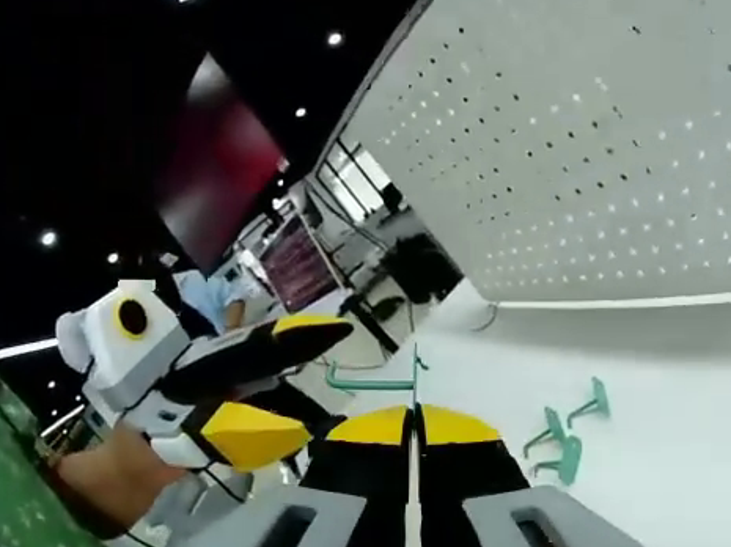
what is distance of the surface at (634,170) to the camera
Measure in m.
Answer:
0.191 m.
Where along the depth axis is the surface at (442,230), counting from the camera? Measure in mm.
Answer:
480 mm.
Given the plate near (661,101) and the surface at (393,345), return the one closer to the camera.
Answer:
The plate near (661,101).
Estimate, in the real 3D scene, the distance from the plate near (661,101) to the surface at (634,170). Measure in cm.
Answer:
6.8 cm.
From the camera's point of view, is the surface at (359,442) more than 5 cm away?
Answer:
Yes.
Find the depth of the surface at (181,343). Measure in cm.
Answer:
20.4 cm.
